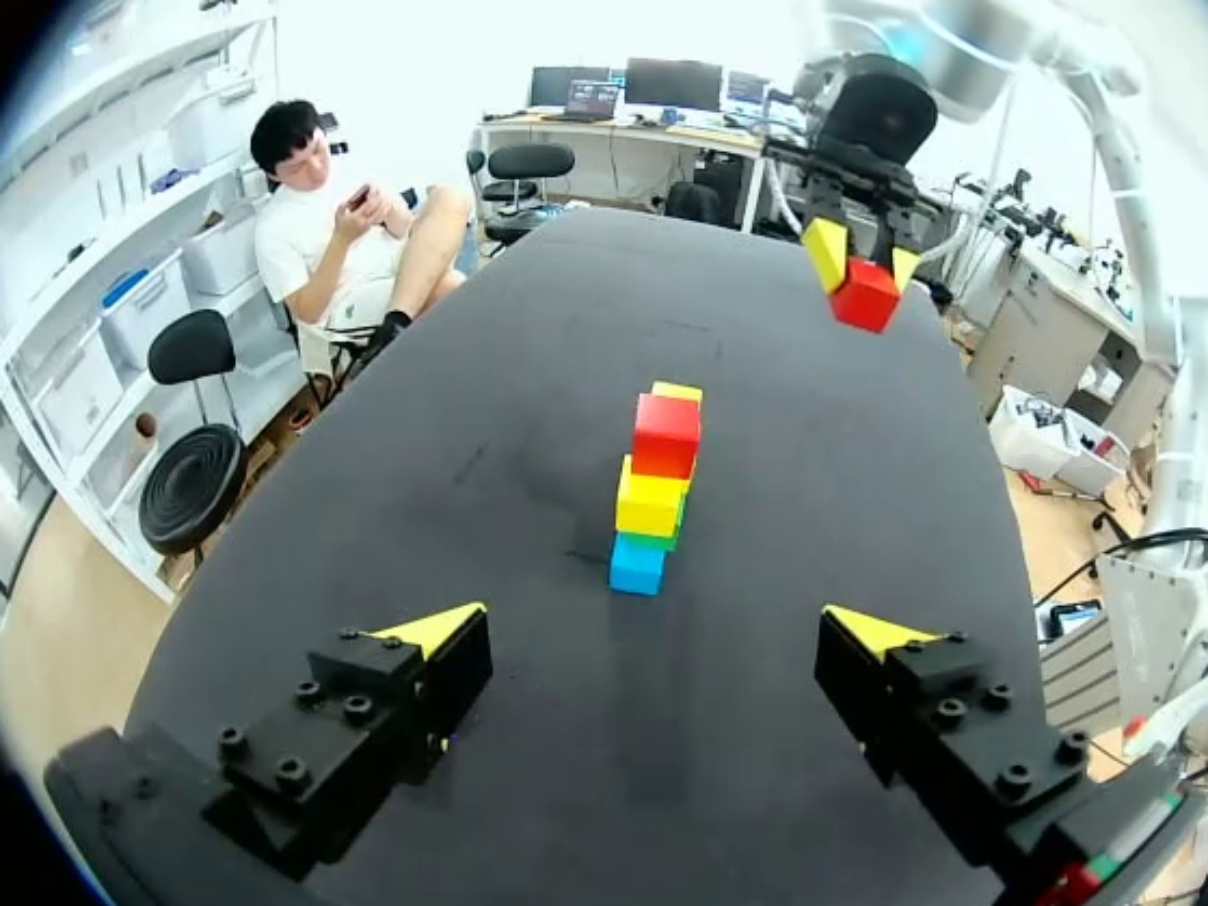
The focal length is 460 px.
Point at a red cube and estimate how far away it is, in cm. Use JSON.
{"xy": [666, 437], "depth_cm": 21.1}
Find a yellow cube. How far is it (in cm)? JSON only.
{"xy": [647, 500], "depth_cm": 22.0}
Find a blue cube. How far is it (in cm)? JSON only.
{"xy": [638, 565], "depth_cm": 26.0}
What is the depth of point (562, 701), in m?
0.227
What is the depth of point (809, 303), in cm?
57.4
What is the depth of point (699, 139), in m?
1.974
